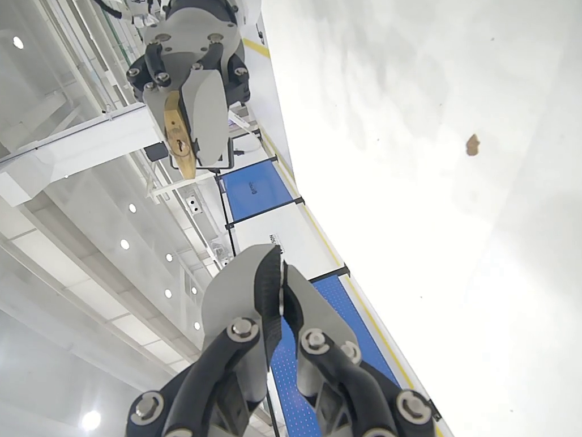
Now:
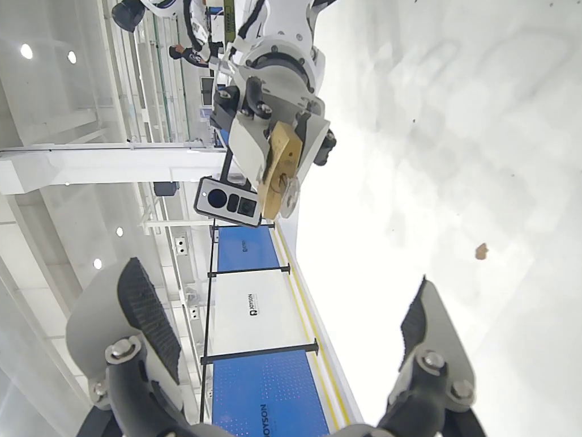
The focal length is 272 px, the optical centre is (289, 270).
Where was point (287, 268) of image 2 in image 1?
[301, 199]
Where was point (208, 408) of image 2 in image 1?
hidden
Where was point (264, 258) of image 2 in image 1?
[276, 194]
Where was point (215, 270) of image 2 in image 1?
[231, 220]
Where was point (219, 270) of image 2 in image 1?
[236, 219]
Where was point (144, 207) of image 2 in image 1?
[144, 177]
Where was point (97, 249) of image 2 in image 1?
[119, 231]
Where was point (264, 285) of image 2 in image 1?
[282, 222]
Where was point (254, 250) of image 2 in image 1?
[264, 189]
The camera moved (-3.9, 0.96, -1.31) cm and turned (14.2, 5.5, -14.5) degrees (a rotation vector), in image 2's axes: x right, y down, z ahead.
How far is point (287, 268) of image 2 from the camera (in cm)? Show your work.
Match in image 1: (301, 199)
Lens distortion: small
Corrected for the turn = (301, 199) rotated by (-14.2, -5.5, 14.5) degrees = (284, 269)
Disparity in x = 284 - 287 = -3 px, too small to triangulate
Depth by eye ≈ 375.2 cm
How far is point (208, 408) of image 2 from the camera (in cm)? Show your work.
Match in image 1: hidden, so can't triangulate
Depth by eye ≈ 220.5 cm
